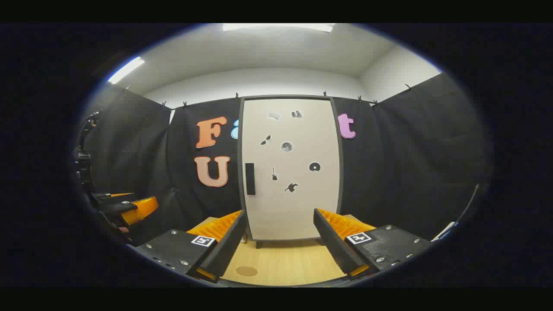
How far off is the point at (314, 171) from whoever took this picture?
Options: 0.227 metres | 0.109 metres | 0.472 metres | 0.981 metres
0.472 metres

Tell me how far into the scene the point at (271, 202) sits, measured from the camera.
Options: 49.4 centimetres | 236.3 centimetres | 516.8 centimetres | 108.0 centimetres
49.4 centimetres

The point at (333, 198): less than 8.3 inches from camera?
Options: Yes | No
No

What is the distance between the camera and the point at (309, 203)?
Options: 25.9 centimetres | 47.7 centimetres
47.7 centimetres

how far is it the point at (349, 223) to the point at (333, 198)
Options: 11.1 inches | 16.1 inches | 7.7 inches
16.1 inches

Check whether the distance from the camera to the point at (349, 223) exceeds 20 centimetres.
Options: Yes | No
No

